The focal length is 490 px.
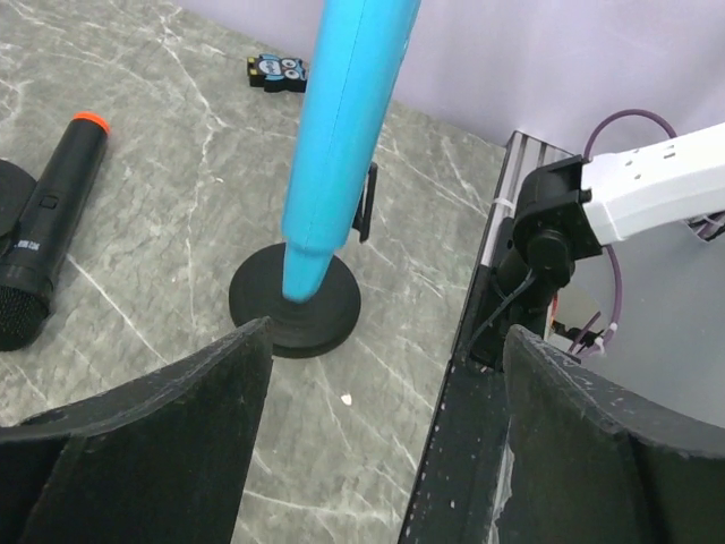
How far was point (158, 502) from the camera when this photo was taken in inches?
3.36

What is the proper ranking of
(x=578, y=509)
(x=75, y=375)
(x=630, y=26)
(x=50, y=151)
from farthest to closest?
(x=630, y=26) > (x=50, y=151) > (x=75, y=375) > (x=578, y=509)

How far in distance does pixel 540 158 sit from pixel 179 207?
18.63 inches

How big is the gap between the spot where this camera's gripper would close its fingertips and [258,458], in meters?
0.259

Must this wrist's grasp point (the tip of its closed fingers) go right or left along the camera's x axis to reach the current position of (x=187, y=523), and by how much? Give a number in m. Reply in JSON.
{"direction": "left", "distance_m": 0.042}

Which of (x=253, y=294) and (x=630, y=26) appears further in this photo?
(x=630, y=26)

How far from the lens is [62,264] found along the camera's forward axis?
1.396 ft

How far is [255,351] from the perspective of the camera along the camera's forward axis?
0.442 feet

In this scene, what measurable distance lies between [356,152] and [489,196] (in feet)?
1.420

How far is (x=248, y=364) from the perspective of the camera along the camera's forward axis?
12.9 centimetres

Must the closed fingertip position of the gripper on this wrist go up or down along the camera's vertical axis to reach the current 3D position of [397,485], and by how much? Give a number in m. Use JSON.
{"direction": "down", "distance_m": 0.145}

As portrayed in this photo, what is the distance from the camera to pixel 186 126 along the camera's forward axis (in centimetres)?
55.4

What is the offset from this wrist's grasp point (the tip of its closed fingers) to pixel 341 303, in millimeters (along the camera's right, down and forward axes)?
(-25, 9, 293)

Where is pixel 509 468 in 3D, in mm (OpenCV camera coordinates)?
(121, 162, 391)

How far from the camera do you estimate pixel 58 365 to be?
37.7 centimetres

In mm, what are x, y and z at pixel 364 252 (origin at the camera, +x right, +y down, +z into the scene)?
(3, -20, 502)

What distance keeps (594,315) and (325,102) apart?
0.433m

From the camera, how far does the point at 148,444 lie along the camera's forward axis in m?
0.082

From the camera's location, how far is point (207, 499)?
0.347 feet

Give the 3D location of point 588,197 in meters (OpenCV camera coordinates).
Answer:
(0.178, -0.058, 0.368)

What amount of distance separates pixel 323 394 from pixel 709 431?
35.2 cm

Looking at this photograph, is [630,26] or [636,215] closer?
[636,215]

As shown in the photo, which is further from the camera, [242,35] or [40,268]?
[242,35]

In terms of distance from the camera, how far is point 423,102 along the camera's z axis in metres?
0.686

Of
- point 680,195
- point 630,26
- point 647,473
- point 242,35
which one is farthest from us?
point 242,35

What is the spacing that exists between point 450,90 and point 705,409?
502 mm

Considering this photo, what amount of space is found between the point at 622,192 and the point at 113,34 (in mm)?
607
